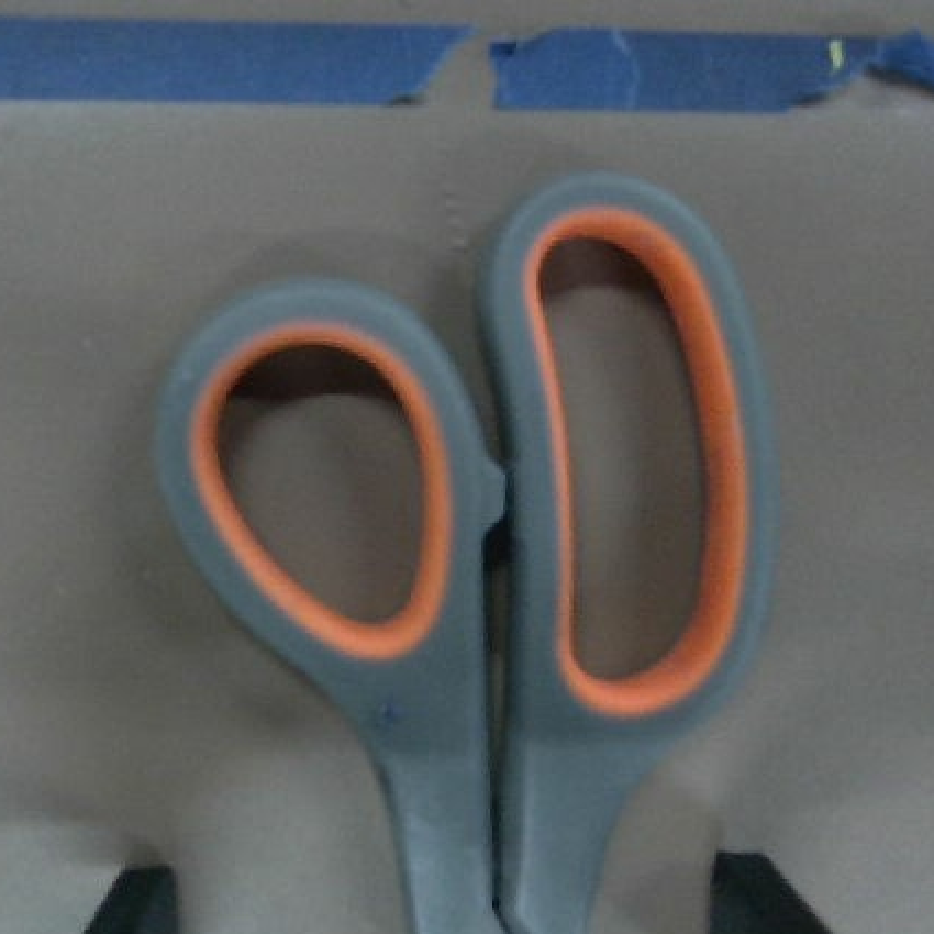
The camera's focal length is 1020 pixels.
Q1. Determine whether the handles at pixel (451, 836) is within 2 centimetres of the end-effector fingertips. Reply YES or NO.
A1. NO

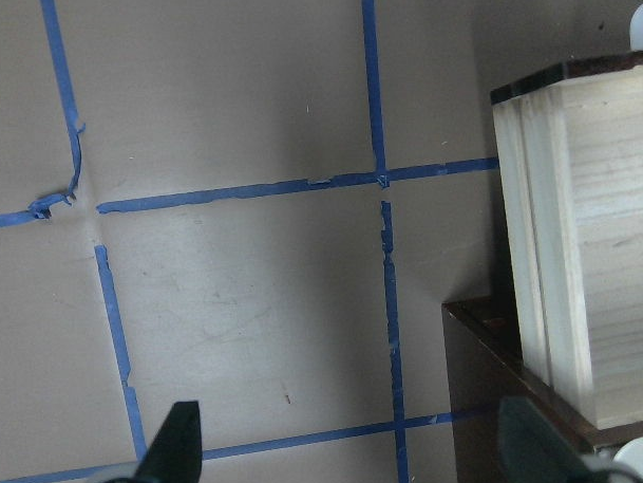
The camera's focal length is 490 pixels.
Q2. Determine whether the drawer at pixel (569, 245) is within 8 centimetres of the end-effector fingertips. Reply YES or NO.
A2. NO

